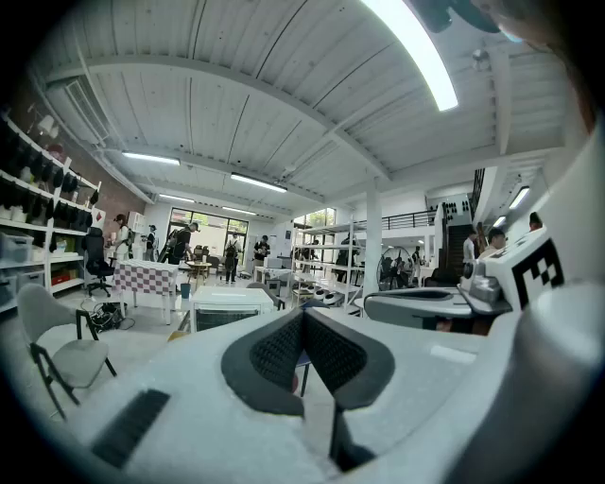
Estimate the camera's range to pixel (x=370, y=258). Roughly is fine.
Estimated at 2.6 meters.
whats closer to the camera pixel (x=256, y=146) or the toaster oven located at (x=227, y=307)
Closer: the toaster oven located at (x=227, y=307)
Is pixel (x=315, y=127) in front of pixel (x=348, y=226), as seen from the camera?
yes
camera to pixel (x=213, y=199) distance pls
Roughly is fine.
Maybe 4.2 meters.
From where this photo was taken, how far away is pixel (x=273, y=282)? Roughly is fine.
It's about 3.5 meters away.
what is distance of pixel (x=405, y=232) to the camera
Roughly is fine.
Roughly 6.9 meters from the viewpoint.
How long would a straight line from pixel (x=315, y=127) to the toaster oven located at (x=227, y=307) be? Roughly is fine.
That's roughly 2.0 meters.
